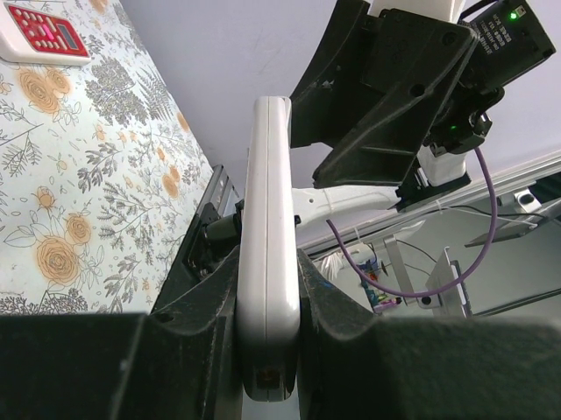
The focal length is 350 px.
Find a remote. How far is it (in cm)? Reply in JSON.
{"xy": [267, 262], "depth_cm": 9.4}
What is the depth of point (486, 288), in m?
3.250
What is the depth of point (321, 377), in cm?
6.9
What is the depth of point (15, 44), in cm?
29.9
